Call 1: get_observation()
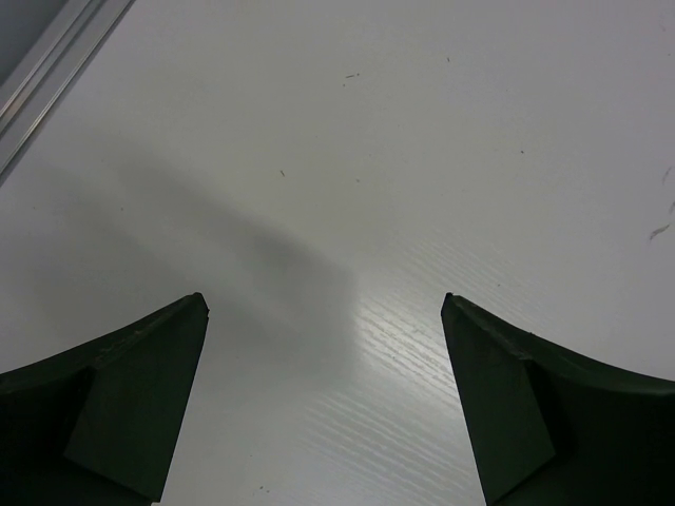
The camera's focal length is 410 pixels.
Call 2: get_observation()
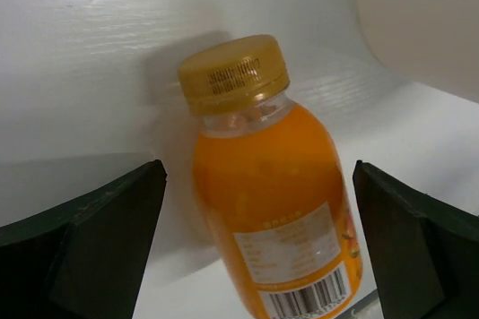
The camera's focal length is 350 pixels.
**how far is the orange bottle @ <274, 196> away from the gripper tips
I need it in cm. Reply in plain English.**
Around 3.5 centimetres, I'd say.

